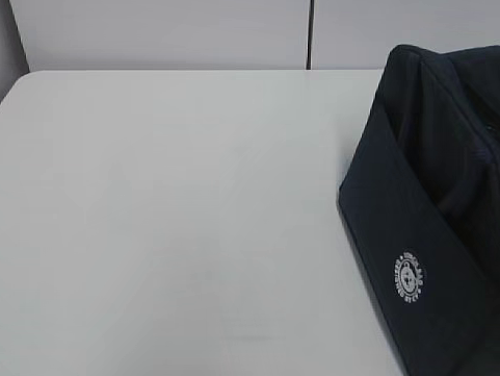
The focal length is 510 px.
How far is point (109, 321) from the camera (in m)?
0.438
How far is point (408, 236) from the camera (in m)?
0.408
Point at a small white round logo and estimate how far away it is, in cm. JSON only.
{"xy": [409, 280], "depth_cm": 40.6}
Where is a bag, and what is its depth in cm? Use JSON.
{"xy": [478, 194], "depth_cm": 33.3}
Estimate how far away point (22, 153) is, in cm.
59.8
